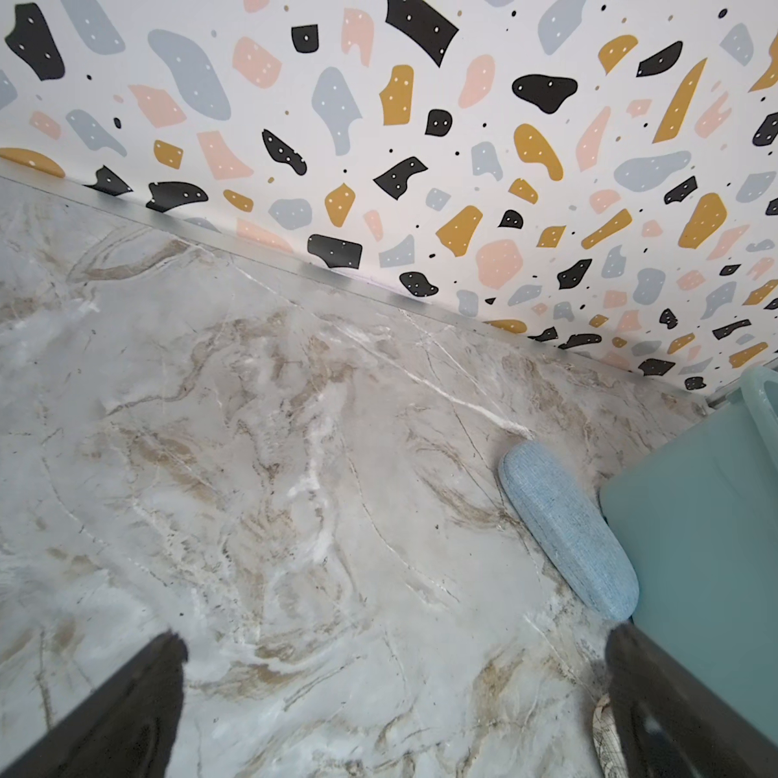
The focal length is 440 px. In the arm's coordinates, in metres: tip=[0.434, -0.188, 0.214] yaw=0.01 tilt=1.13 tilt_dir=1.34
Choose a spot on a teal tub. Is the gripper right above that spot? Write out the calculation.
Teal tub: at (756, 606)
Going straight down, the gripper lands at: (232, 699)
Gap right in the picture ≈ 0.325 m
Gap up in the picture ≈ 0.051 m
Picture right, in the arm's axes = (cos(yaw), sin(yaw)) = (cos(0.01), sin(0.01)) = (1.000, 0.010)
Picture up, in the arm's axes = (-sin(yaw), cos(yaw)) = (-0.010, 1.000)
Move = gap right × picture right + gap up × picture up = 0.325 × (1.000, 0.010) + 0.051 × (-0.010, 1.000) = (0.324, 0.054) m
Target = tip + move = (0.434, -0.188) + (0.324, 0.054) = (0.758, -0.134) m
Distance to move = √(0.324² + 0.054²) = 0.328 m
Lined up (within 0.02 m)? 0.328 ≥ 0.02, so no
